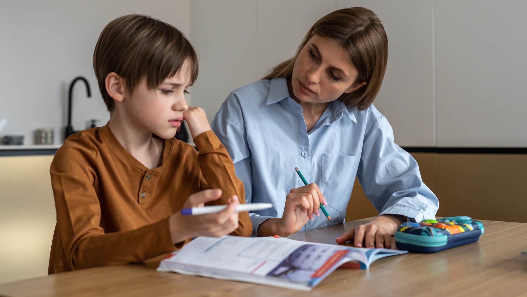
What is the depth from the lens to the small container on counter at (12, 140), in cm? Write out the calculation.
Edges: (0, 140), (24, 140)
True span across the view ≈ 13.1 cm
Span in pixels = 24 - 0 = 24 px
Focal length ≈ 510 px
Distance from the camera = focal length × true span / span in pixels = 510 × 13.1 / 24 = 278.4 cm
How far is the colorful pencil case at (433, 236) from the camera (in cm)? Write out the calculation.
Edges: (394, 240), (484, 229)
True span across the view ≈ 17.7 cm
Span in pixels = √((484 - 394)² + (240 - 229)²) = 91 px
Distance from the camera = focal length × true span / span in pixels = 510 × 17.7 / 91 = 99.2 cm
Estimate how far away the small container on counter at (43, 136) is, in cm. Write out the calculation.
Edges: (33, 136), (54, 136)
True span across the view ≈ 12.2 cm
Span in pixels = 54 - 33 = 21 px
Distance from the camera = focal length × true span / span in pixels = 510 × 12.2 / 21 = 296.3 cm
